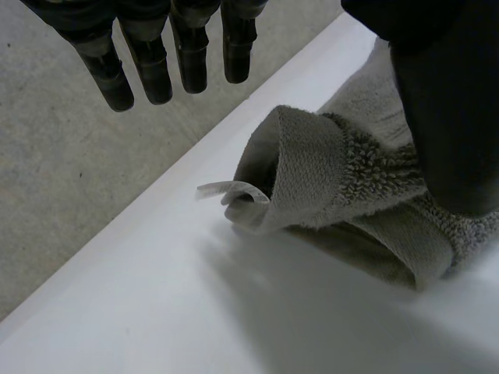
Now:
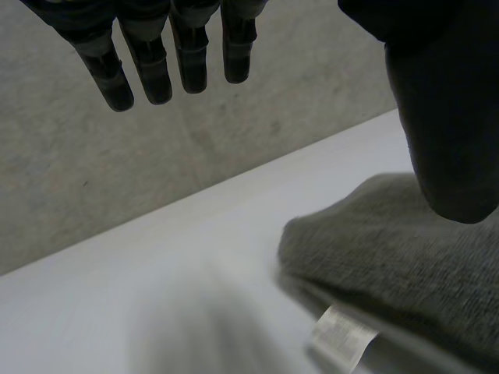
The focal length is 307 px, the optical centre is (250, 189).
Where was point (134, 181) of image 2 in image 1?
[126, 156]
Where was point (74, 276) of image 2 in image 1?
[100, 258]
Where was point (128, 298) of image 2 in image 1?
[149, 256]
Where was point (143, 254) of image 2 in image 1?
[154, 217]
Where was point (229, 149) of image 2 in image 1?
[208, 93]
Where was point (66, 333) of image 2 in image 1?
[103, 303]
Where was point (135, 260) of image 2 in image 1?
[149, 224]
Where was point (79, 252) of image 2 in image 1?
[101, 238]
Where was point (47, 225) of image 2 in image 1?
[62, 225]
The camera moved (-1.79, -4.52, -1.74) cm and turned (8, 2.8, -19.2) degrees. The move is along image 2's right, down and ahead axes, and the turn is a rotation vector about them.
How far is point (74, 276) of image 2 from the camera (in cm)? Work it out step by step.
Same point in image 1: (100, 258)
Lens distortion: small
Corrected for the turn = (100, 258) rotated by (-8, -2.8, 19.2) degrees = (53, 246)
Parallax in y = 246 - 276 = -30 px
Pixels from centre = 246 - 189 = 57 px
Depth = (focal length * move down - pixels from centre * move ahead) / parallax = (307 * (-4.52) - 57 * (-1.74)) / (-30) = (-1387.64 - (-99.18)) / (-30) = -1288.46 / (-30) = 42.9 cm
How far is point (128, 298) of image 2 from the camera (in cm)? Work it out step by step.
Same point in image 1: (149, 256)
Lens distortion: small
Corrected for the turn = (149, 256) rotated by (-8, -2.8, 19.2) degrees = (104, 261)
Parallax in y = 261 - 298 = -37 px
Pixels from centre = 261 - 189 = 72 px
Depth = (focal length * move down - pixels from centre * move ahead) / parallax = (307 * (-4.52) - 72 * (-1.74)) / (-37) = (-1387.64 - (-125.28)) / (-37) = -1262.36 / (-37) = 34.1 cm
